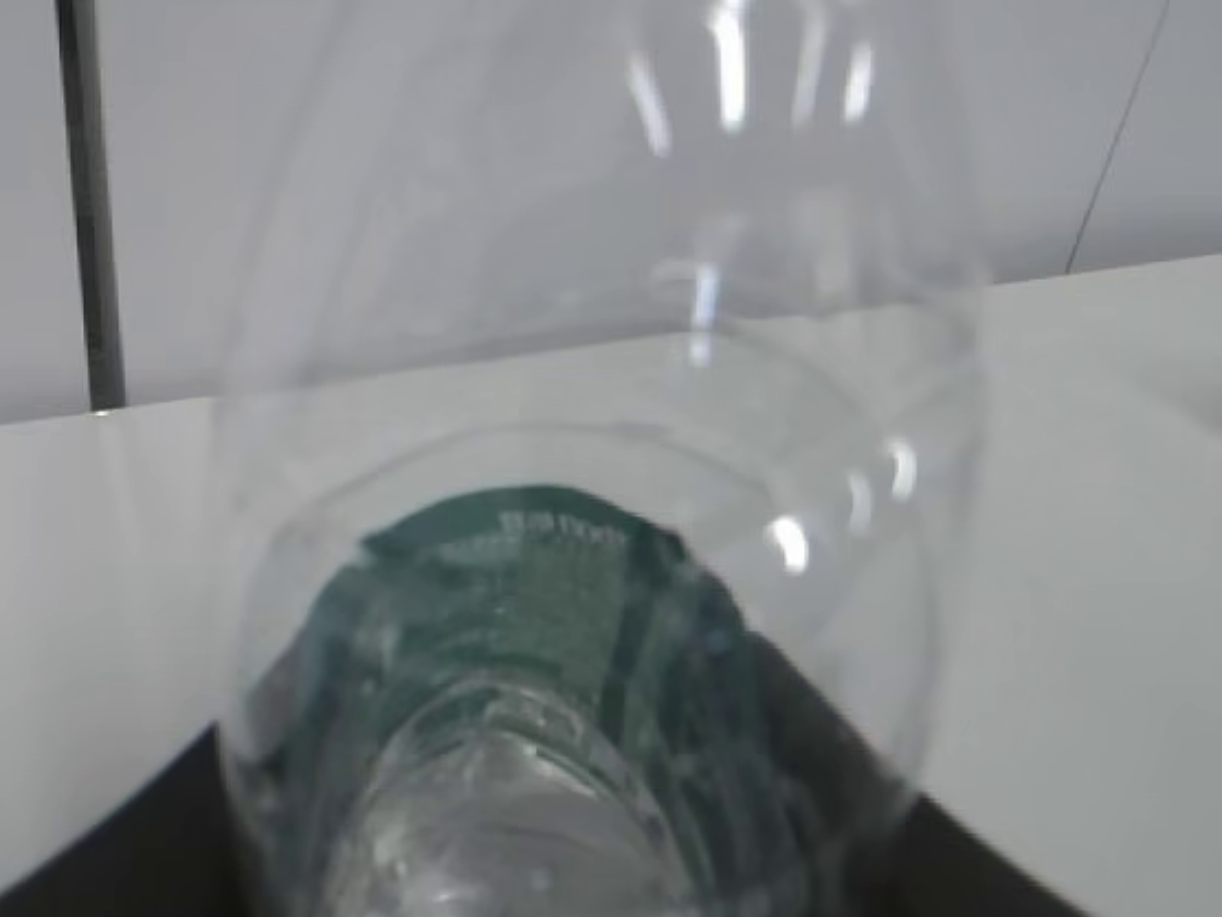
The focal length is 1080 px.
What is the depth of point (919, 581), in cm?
25.4
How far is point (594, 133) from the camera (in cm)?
33.1
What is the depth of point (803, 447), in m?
0.30
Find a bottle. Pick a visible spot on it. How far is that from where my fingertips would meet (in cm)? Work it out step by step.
Where the fingertips would meet: pixel (539, 686), depth ≈ 12.0 cm
Bottle: pixel (598, 425), depth ≈ 30.1 cm
Forward = object depth − fingertip depth = 30.1 − 12.0 = 18.1 cm
Right of the fingertips ≈ 2.0 cm
Down from the fingertips ≈ -2.5 cm
Straight-line distance = √(forward² + right² + down²) = √(18.1² + 2.0² + (-2.5)²) = 18.4 cm
